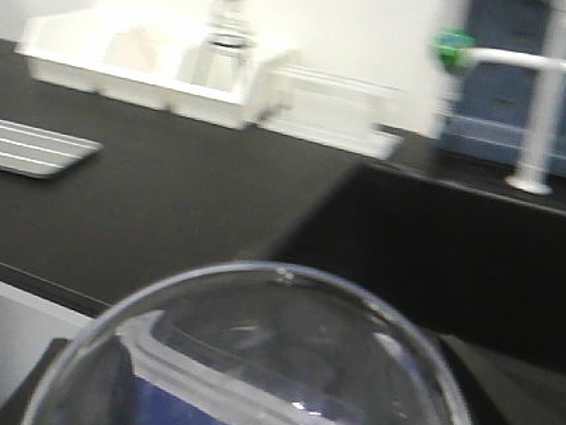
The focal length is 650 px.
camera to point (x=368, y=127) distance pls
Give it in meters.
Approximately 1.120m.

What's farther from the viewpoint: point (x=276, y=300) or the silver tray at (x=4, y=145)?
The silver tray at (x=4, y=145).

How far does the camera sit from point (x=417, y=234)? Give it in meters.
Approximately 1.050m.

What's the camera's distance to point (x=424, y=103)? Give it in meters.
Approximately 1.224m.

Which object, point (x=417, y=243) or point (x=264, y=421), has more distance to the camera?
Point (x=417, y=243).

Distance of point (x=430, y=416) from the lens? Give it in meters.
Approximately 0.110m.

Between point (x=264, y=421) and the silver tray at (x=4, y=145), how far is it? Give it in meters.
Approximately 0.940m.

